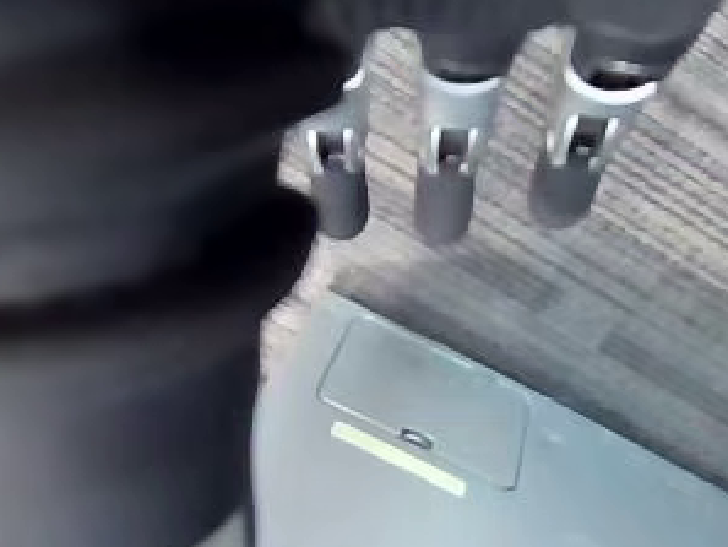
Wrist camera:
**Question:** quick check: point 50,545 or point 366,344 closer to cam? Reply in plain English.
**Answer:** Point 50,545, it seems.

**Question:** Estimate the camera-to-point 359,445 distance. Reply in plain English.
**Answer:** The depth is 443 mm.

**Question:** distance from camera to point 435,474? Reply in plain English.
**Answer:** I'd say 447 mm.

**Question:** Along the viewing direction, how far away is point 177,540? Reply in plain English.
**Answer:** About 64 mm.

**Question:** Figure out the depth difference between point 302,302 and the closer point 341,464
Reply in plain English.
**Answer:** I'd say 109 mm.

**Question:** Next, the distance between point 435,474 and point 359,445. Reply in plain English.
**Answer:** I'd say 51 mm.

